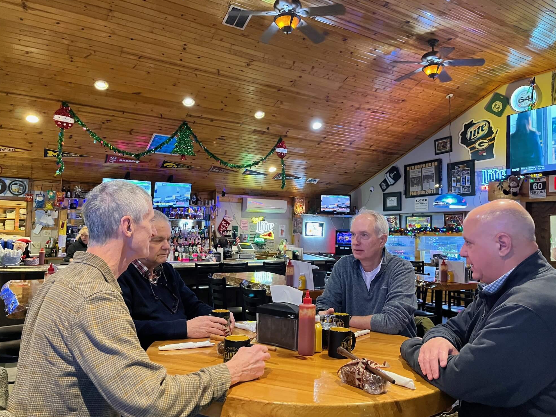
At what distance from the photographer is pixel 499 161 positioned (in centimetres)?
728

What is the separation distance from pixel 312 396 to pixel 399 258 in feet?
4.83

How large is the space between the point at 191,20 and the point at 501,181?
6050mm

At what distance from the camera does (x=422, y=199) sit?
8896mm

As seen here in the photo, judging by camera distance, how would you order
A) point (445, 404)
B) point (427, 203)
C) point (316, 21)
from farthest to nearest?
point (427, 203) > point (316, 21) > point (445, 404)

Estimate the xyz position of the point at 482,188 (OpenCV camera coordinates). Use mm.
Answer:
(4231, -403, 7521)

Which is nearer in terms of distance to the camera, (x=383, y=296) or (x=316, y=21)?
(x=383, y=296)

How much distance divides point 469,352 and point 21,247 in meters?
6.47

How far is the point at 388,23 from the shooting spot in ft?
16.6

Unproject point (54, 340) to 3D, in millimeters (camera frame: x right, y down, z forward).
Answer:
(-672, 398, 1098)

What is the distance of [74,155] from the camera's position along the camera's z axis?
6981 millimetres

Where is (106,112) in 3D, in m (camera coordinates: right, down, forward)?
(-2.90, -1.63, 6.20)

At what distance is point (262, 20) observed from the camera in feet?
16.0

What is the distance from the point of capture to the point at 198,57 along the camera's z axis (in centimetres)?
544

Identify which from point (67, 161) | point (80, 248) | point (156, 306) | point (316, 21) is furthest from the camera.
point (67, 161)

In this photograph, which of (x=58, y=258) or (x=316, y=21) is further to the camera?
(x=58, y=258)

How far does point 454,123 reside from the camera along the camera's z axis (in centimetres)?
825

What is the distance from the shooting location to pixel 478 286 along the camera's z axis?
1.61 meters

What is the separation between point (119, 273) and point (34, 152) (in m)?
6.97

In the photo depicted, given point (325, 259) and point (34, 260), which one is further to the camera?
point (325, 259)

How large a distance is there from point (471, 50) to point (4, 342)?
278 inches

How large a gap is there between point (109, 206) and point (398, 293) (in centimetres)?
167

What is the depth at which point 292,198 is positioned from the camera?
35.1 ft
